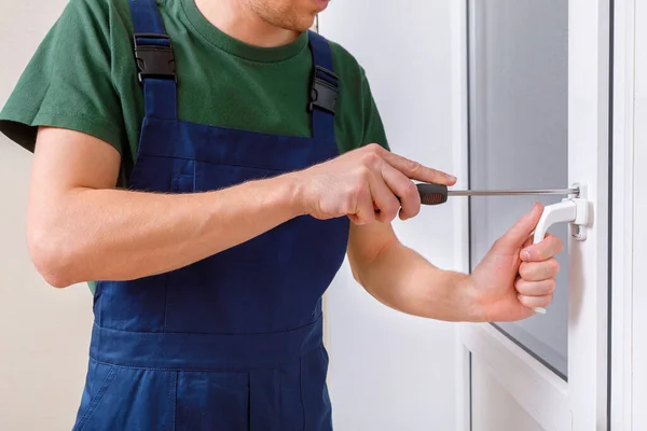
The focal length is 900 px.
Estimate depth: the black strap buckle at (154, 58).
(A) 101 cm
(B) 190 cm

(A) 101 cm

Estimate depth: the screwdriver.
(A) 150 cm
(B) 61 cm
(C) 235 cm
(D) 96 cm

(D) 96 cm

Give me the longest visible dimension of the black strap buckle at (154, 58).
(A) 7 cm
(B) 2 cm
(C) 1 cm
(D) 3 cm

(A) 7 cm

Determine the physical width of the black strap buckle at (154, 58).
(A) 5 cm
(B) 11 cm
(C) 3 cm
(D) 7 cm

(A) 5 cm

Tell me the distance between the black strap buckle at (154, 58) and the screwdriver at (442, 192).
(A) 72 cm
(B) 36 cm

(B) 36 cm

